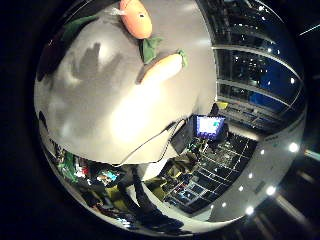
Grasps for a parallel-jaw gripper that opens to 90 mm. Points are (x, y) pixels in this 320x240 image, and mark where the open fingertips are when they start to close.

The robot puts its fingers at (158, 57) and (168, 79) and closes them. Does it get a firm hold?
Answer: Yes

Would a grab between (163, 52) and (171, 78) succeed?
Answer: Yes

